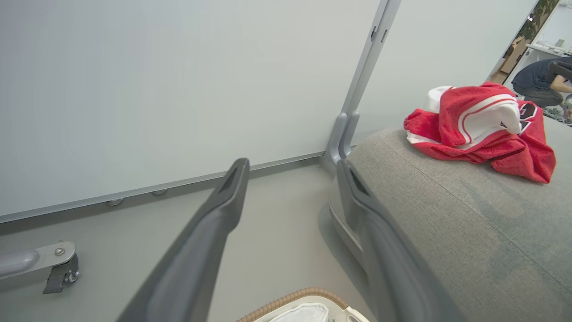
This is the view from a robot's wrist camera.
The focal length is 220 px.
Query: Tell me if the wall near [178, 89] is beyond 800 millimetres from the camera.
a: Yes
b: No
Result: b: No
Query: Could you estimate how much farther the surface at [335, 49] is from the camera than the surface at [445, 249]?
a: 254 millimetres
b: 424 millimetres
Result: a: 254 millimetres
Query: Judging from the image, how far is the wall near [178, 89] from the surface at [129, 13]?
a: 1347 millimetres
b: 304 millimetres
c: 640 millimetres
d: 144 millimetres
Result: d: 144 millimetres
